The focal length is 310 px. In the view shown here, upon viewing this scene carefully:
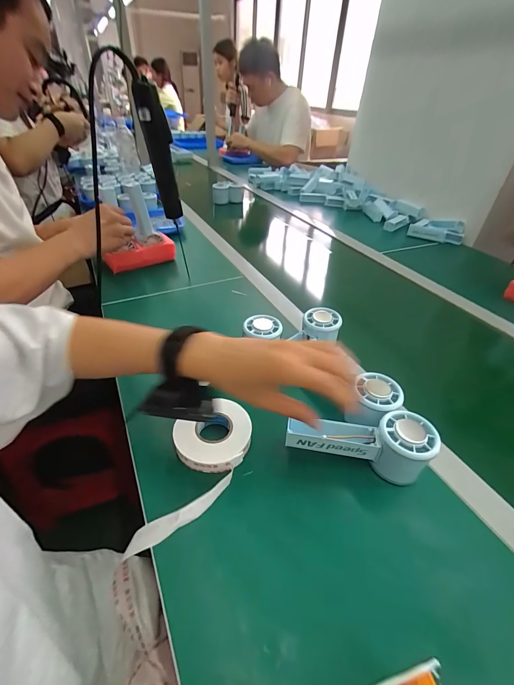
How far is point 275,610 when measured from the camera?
0.843 ft

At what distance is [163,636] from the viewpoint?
34.4cm

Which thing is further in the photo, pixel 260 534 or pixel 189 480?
pixel 189 480

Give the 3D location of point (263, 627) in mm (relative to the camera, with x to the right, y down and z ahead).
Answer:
(4, 226, 246)

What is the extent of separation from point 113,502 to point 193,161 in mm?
1633

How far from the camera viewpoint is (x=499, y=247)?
84.2 cm

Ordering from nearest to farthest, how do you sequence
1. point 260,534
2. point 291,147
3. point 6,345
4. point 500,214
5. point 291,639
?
point 291,639 < point 6,345 < point 260,534 < point 500,214 < point 291,147

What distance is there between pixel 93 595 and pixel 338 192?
129.0cm

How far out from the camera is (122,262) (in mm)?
672

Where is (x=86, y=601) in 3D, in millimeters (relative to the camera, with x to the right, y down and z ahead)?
(-195, 295, 351)

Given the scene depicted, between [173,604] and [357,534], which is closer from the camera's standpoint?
[173,604]

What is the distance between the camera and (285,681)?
0.222m

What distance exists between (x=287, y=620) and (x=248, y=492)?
107 millimetres

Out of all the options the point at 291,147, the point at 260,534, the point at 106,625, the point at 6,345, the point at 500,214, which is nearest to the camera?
the point at 6,345

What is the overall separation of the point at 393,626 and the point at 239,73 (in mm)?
2127

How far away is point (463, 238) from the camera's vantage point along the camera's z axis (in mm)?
912

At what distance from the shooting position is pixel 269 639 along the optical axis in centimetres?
24.0

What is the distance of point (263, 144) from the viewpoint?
1654mm

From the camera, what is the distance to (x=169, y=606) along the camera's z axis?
0.246 meters

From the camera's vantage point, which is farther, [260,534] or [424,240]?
[424,240]

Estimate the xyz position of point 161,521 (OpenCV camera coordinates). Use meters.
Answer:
(-0.090, 0.167, 0.289)

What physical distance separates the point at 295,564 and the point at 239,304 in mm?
469

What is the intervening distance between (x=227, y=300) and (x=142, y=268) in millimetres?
235
